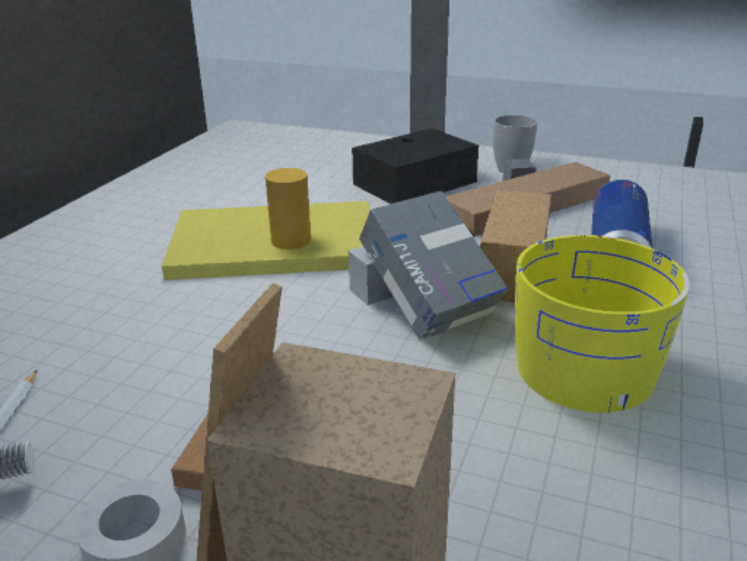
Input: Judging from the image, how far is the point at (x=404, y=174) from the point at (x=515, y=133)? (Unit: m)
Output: 0.158 meters
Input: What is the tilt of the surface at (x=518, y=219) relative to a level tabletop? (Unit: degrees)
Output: 0°
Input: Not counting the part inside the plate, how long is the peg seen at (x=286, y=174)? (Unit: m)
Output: 0.067 meters
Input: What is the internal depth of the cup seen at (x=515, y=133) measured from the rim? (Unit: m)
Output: 0.061 meters
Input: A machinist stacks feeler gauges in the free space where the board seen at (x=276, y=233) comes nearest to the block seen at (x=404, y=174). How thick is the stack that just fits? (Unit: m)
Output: 0.035 meters
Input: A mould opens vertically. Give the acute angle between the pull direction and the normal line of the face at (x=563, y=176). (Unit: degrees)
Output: 0°
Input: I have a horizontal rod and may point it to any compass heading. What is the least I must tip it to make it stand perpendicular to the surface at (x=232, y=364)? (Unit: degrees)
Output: 12°
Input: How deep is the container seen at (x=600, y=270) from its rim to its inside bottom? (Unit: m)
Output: 0.076 meters
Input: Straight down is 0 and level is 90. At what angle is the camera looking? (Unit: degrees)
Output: 61°
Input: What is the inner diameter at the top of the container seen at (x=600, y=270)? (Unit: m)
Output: 0.108 meters
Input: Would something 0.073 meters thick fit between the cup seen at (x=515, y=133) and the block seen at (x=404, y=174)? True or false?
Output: false
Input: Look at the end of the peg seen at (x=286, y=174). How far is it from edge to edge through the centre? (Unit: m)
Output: 0.039 meters
